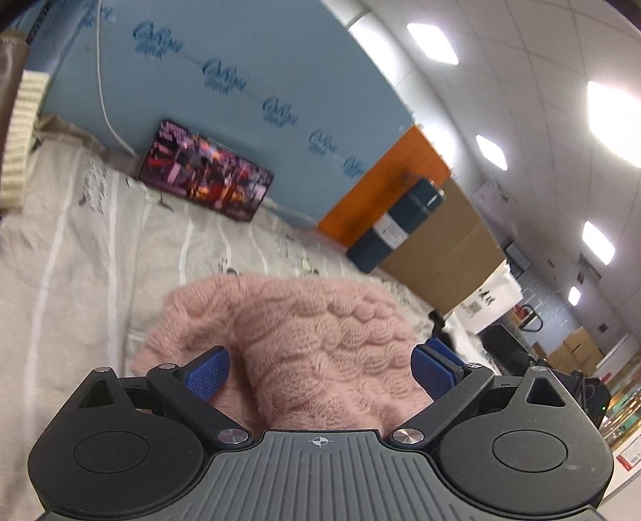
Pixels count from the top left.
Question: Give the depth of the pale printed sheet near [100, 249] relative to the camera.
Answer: 16.2 centimeters

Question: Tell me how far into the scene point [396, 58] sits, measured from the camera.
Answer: 343.5 centimeters

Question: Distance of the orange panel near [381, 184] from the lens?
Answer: 57.5 centimeters

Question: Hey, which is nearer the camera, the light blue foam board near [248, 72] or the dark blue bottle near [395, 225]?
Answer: the light blue foam board

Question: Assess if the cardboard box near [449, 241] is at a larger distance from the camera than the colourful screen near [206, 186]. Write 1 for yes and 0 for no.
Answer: 1

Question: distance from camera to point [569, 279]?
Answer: 461.8 centimeters

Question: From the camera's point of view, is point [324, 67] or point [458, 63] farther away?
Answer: point [458, 63]

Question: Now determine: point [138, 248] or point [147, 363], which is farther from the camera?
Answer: point [138, 248]

